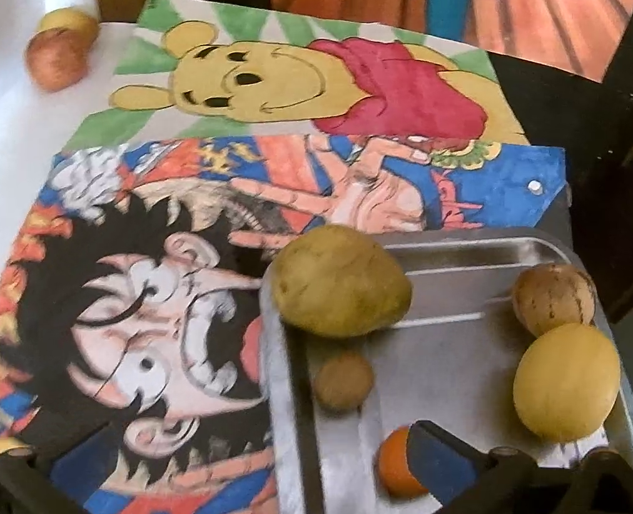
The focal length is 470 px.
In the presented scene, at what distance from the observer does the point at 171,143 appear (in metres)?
0.307

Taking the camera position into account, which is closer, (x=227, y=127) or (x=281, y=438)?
(x=281, y=438)

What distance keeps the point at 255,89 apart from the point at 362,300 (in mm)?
250

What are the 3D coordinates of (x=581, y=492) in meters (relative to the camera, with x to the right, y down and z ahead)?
(0.052, 0.042, 0.069)

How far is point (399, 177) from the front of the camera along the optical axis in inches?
11.78

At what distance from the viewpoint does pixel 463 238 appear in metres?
0.278

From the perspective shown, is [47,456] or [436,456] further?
[436,456]

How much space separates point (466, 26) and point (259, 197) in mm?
571

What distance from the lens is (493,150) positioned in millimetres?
302

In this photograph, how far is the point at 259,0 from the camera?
0.649 metres

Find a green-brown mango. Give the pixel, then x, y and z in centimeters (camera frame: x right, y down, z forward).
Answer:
(339, 281), at (1.0, 1.1, 21.1)

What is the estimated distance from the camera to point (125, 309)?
241mm

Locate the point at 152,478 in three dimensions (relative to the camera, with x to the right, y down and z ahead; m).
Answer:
(-0.075, 0.103, 0.188)

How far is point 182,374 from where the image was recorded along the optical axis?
224mm

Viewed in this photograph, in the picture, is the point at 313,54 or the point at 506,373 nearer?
the point at 506,373

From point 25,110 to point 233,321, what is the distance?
12.04 inches

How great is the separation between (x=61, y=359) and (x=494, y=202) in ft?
0.928

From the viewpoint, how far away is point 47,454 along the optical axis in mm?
86
